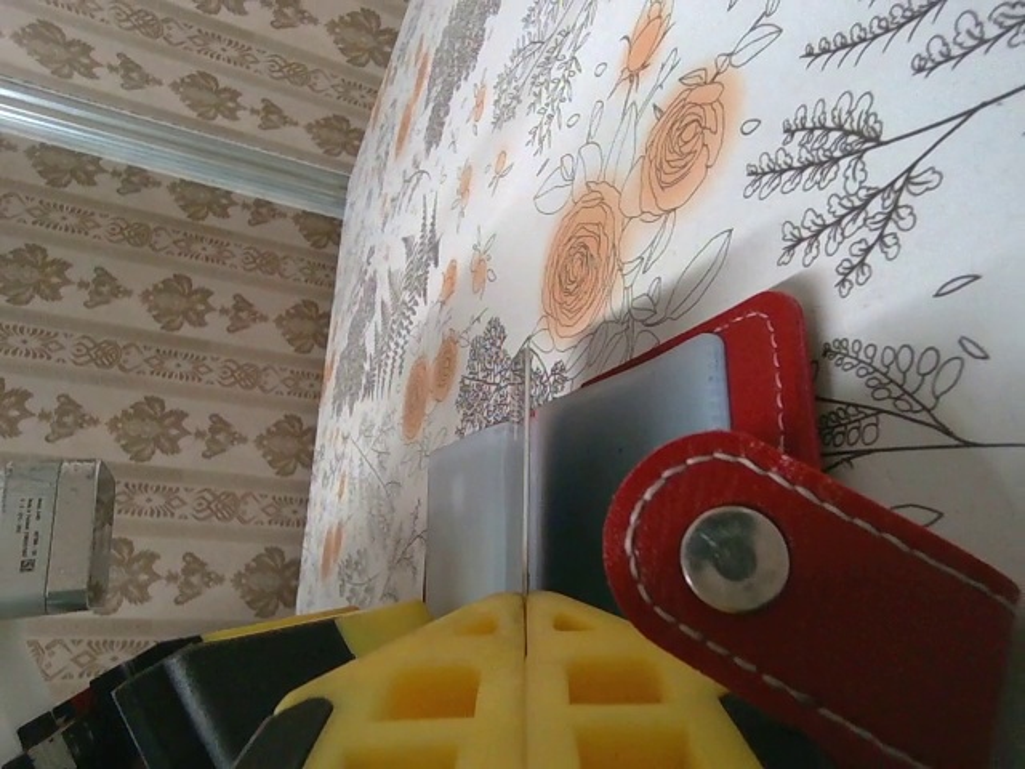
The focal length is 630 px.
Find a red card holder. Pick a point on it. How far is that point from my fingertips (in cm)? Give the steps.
Where the fingertips would meet: pixel (525, 622), depth ≈ 9.3 cm
Red card holder: pixel (876, 652), depth ≈ 5.2 cm
Forward = object depth - fingertip depth = 5.2 - 9.3 = -4.1 cm
Right of the fingertips ≈ 2.9 cm
Down from the fingertips ≈ -1.3 cm
Straight-line distance = sqrt(forward^2 + right^2 + down^2) = sqrt((-4.1)^2 + 2.9^2 + (-1.3)^2) = 5.2 cm
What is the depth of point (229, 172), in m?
0.716
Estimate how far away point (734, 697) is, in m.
0.062
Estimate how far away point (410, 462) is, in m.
0.277
